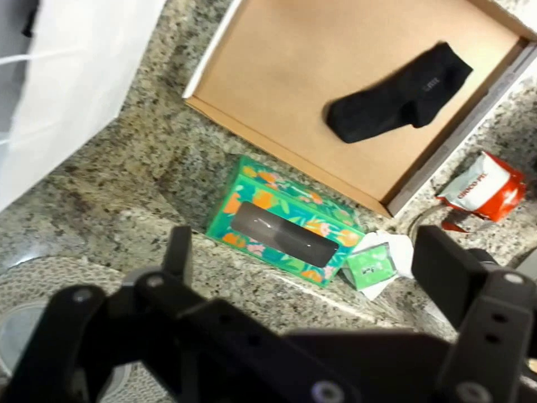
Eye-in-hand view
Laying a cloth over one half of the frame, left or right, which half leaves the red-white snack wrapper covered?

right

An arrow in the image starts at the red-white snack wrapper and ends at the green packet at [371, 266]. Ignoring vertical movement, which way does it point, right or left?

left

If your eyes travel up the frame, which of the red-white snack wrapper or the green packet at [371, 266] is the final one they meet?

the red-white snack wrapper

